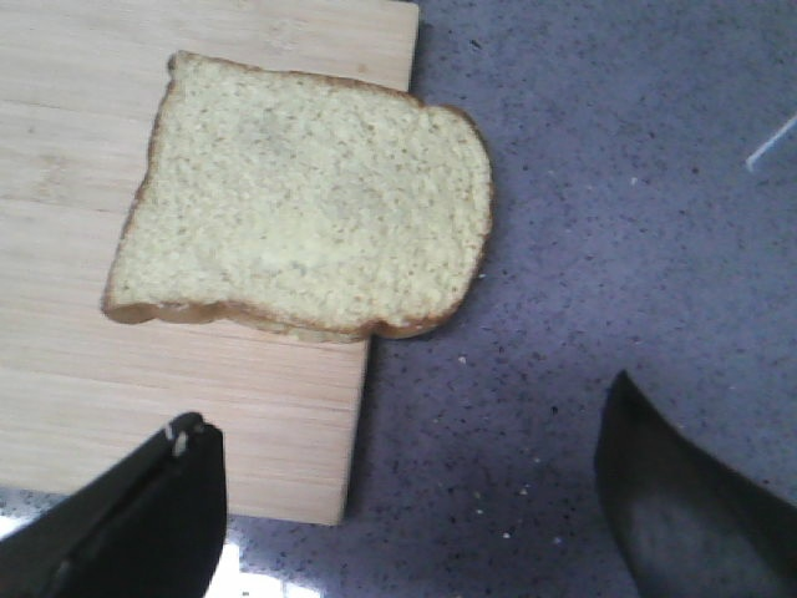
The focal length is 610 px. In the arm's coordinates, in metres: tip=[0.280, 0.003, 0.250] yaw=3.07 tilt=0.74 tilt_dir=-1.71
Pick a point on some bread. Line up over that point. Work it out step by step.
Bread: pixel (314, 206)
Where the gripper would land: (391, 494)
Error right in the image ~ -0.031 m
Error up in the image ~ 0.108 m
Image right, in the arm's axes = (cos(yaw), sin(yaw)) = (cos(3.07), sin(3.07)) = (-0.997, 0.072)
Image up, in the arm's axes = (-sin(yaw), cos(yaw)) = (-0.072, -0.997)
Move = error right * image right + error up * image up = -0.031 * (-0.997, 0.072) + 0.108 * (-0.072, -0.997) = (0.023, -0.110) m
New position = tip + move = (0.280, 0.003) + (0.023, -0.110) = (0.303, -0.107) m
Length of the move = sqrt(0.023**2 + (-0.110)**2) = 0.112 m
Lined up already (within 0.02 m)? 0.112 >= 0.02, so no
